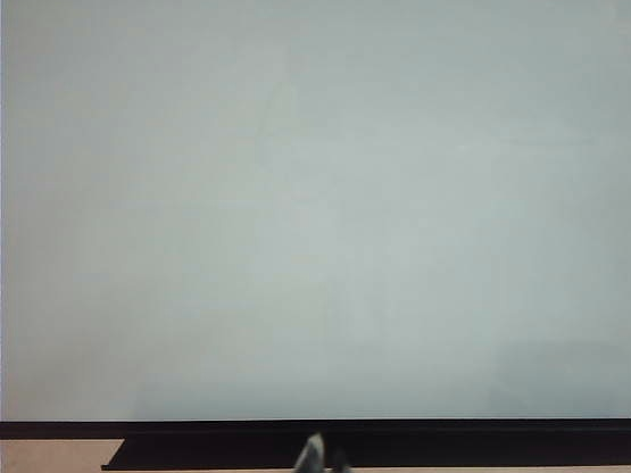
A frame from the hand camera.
### After a 73 centimeters push forward along its pointing axis, is the end effector still shy of the whiteboard at pixel (x=324, y=204)?
no

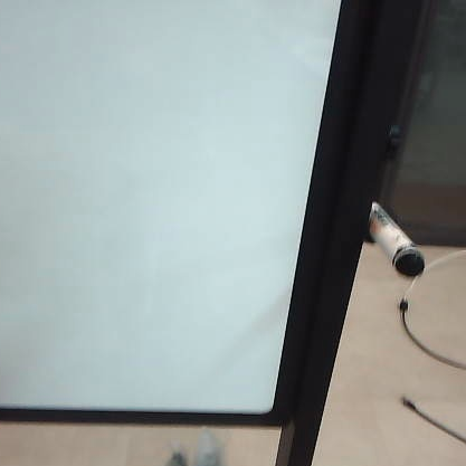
### After a 50 centimeters push forward along its pointing axis, is the end effector still shy of the whiteboard at pixel (x=95, y=162)?
no

